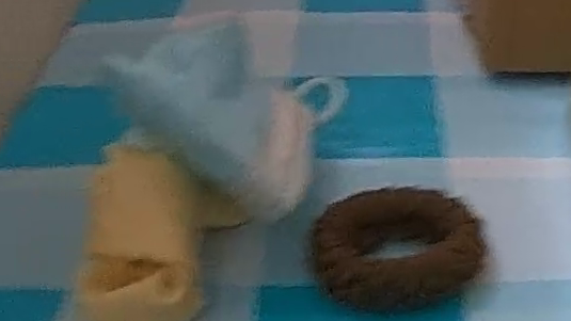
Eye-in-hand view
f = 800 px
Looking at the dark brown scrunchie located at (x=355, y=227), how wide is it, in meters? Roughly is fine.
0.05 m.

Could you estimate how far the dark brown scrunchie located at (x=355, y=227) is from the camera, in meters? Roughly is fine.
0.21 m.

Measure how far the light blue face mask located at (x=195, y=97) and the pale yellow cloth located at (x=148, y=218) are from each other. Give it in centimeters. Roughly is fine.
3 cm.

